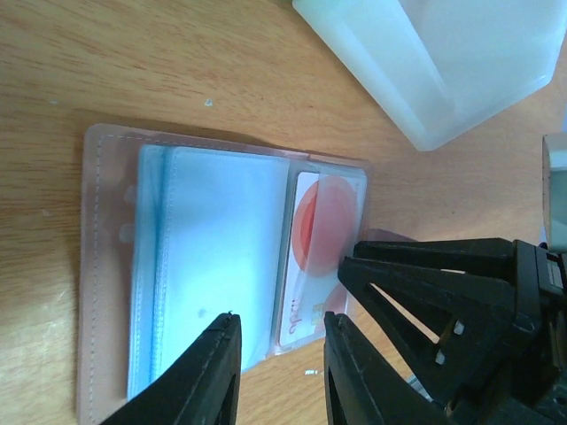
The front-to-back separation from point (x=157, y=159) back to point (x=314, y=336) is 0.076 m.
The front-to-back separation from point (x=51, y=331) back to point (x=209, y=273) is 0.025 m.
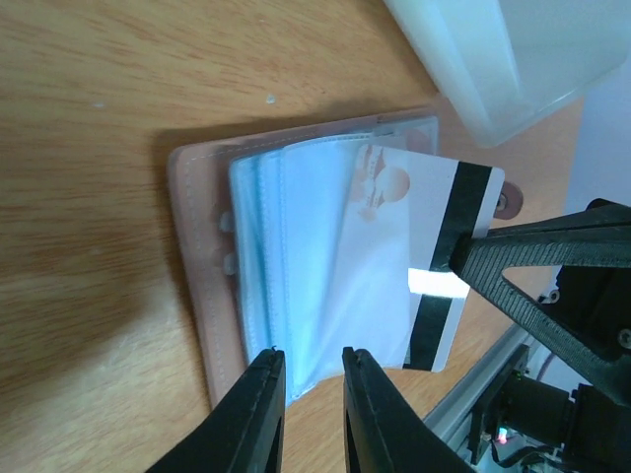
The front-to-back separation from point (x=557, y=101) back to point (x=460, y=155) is 0.071 m.
